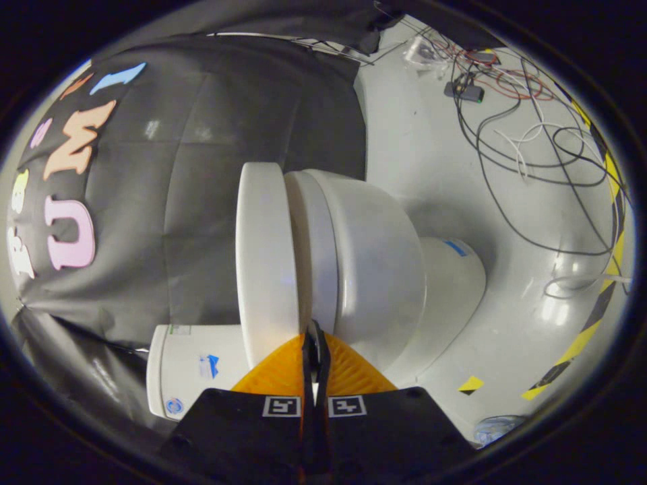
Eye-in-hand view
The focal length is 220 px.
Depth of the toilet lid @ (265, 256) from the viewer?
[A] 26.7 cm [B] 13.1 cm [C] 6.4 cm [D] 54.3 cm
[B]
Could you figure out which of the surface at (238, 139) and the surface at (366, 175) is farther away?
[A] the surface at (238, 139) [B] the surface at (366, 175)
[B]
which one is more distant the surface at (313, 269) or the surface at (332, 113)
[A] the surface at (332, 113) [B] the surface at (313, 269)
[A]
